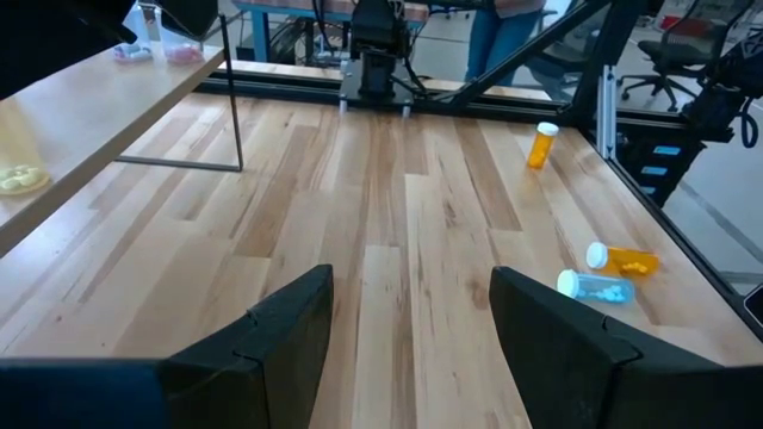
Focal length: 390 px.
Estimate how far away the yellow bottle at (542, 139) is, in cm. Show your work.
Actual span ≈ 6.4 cm
Opposite edges: (531, 167), (550, 123)
Span in pixels = √((550 - 531)² + (167 - 123)²) = 48 px
Distance = focal length × actual span / span in pixels = 390 × 6.4 / 48 = 52.0 cm
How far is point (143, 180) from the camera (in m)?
0.443
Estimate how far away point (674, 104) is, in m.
2.988
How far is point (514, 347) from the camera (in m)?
0.092
